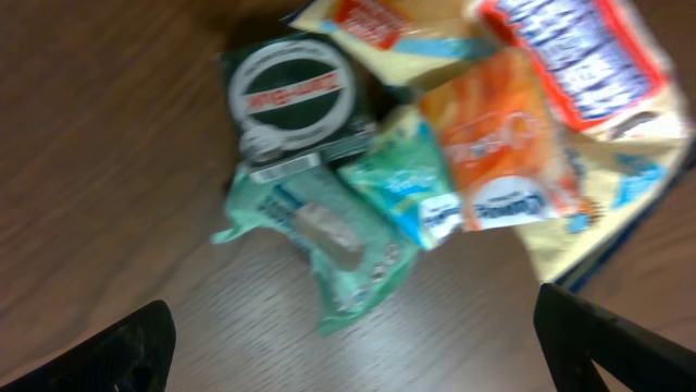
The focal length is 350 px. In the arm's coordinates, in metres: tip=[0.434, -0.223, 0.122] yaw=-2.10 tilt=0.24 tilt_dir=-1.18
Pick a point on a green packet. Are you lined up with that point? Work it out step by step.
Green packet: pixel (302, 205)
Spot straight below the gripper: (319, 221)
Error right in the image ≈ -0.008 m
Error up in the image ≈ 0.009 m
Image right, in the arm's axes = (cos(yaw), sin(yaw)) = (cos(-2.10), sin(-2.10)) = (-0.505, -0.863)
Image up, in the arm's axes = (-sin(yaw), cos(yaw)) = (0.863, -0.505)
Move = error right × image right + error up × image up = -0.008 × (-0.505, -0.863) + 0.009 × (0.863, -0.505) = (0.012, 0.002) m
New position = tip + move = (0.434, -0.223) + (0.012, 0.002) = (0.446, -0.221) m
Distance to move = √(0.012² + 0.002²) = 0.012 m
Lined up (within 0.02 m)? 0.012 < 0.02, so yes
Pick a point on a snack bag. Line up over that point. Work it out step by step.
Snack bag: pixel (484, 110)
Spot straight below the gripper: (319, 221)
Error right in the image ≈ 0.072 m
Error up in the image ≈ 0.056 m
Image right, in the arm's axes = (cos(yaw), sin(yaw)) = (cos(-2.10), sin(-2.10)) = (-0.505, -0.863)
Image up, in the arm's axes = (-sin(yaw), cos(yaw)) = (0.863, -0.505)
Move = error right × image right + error up × image up = 0.072 × (-0.505, -0.863) + 0.056 × (0.863, -0.505) = (0.012, -0.090) m
New position = tip + move = (0.434, -0.223) + (0.012, -0.090) = (0.446, -0.313) m
Distance to move = √(0.012² + (-0.090)²) = 0.091 m
Already lined up (within 0.02 m)? 0.091 ≥ 0.02, so no
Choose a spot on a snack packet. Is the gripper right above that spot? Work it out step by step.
Snack packet: pixel (296, 94)
Spot straight below the gripper: (319, 221)
Error right in the image ≈ -0.010 m
Error up in the image ≈ 0.064 m
Image right, in the arm's axes = (cos(yaw), sin(yaw)) = (cos(-2.10), sin(-2.10)) = (-0.505, -0.863)
Image up, in the arm's axes = (-sin(yaw), cos(yaw)) = (0.863, -0.505)
Move = error right × image right + error up × image up = -0.010 × (-0.505, -0.863) + 0.064 × (0.863, -0.505) = (0.060, -0.024) m
New position = tip + move = (0.434, -0.223) + (0.060, -0.024) = (0.494, -0.247) m
Distance to move = √(0.060² + (-0.024)²) = 0.065 m
Lined up (within 0.02 m)? 0.065 ≥ 0.02, so no
